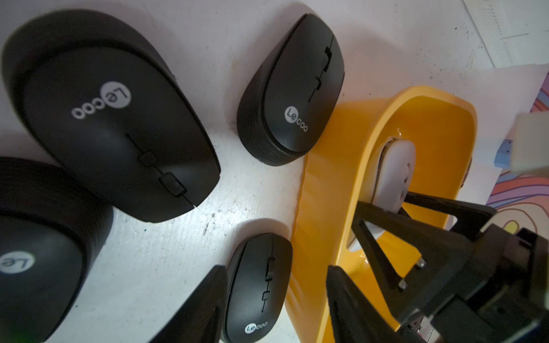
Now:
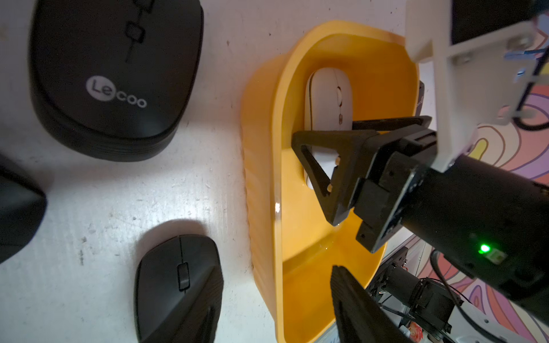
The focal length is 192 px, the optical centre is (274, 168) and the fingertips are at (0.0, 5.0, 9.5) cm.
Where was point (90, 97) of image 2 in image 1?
[284, 118]
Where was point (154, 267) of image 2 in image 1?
[252, 253]
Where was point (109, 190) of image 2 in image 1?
[241, 182]
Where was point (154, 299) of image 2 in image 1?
[246, 281]
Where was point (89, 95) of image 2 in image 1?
[283, 117]
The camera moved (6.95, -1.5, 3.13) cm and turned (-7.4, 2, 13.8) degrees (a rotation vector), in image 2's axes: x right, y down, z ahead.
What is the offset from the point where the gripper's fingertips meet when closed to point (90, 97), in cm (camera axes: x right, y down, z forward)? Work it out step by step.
In image 1: (284, 118)
Lens distortion: small
Corrected for the turn = (284, 118) rotated by (7.4, -2, -13.8) degrees = (262, 91)
Shift in x = 262 - 90 = 172 px
Pixels from centre = 262 - 274 = -12 px
Depth = (focal length · move right - pixels from centre · move ahead) / shift = (192 · 6.95 - (-12) · 3.13) / 172 = (1334.4 - (-37.56)) / 172 = 1371.96 / 172 = 8.0 cm
Right of the camera ≈ -7.7 cm
Down from the camera ≈ -2.8 cm
From the fingertips = (right, down, depth) - fingertips = (-7.7, -2.8, 8.0) - (0.0, 5.0, 9.5) = (-7.7, -7.8, -1.5) cm
If I closed now, would that point be between the fingertips? no
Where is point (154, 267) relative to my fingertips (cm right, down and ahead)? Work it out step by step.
In image 1: (252, 253)
Lens distortion: small
Corrected for the turn = (252, 253) rotated by (7.4, -2, -13.8) degrees = (264, 229)
Shift in x = 264 - 154 = 110 px
Pixels from centre = 264 - 274 = -10 px
Depth = (focal length · move right - pixels from centre · move ahead) / shift = (192 · 6.95 - (-10) · 3.13) / 110 = (1334.4 - (-31.3)) / 110 = 1365.7 / 110 = 12.4 cm
Right of the camera ≈ -7.8 cm
Down from the camera ≈ 6.0 cm
From the fingertips = (right, down, depth) - fingertips = (-7.8, 6.0, 12.4) - (0.0, 5.0, 9.5) = (-7.8, 1.0, 2.9) cm
If I closed now, would that point be between the fingertips? no
